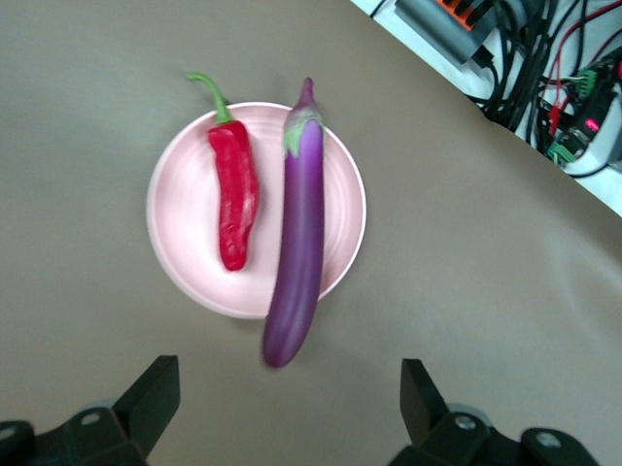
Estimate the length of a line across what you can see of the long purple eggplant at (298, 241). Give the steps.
True span ≈ 23.2 cm
Opposite edges: (286, 364), (313, 97)
Apparent span = √((313 - 286)² + (364 - 97)²) = 268 px
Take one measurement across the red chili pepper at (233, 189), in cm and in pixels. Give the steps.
True span ≈ 15.9 cm
Opposite edges: (213, 81), (246, 258)
Apparent span = √((246 - 213)² + (258 - 81)²) = 180 px
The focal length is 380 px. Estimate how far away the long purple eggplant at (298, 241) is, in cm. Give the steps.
Depth = focal length · true span / apparent span = 380 · 23.2 / 268 = 32.9 cm
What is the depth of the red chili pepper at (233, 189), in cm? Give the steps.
Depth = focal length · true span / apparent span = 380 · 15.9 / 180 = 33.6 cm
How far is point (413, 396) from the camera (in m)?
0.130
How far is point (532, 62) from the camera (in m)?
0.390
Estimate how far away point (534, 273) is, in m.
0.414
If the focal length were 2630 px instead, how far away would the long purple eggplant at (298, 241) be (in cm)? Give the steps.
Depth = focal length · true span / apparent span = 2630 · 23.2 / 268 = 227.7 cm
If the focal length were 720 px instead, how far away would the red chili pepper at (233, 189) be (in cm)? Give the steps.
Depth = focal length · true span / apparent span = 720 · 15.9 / 180 = 63.6 cm
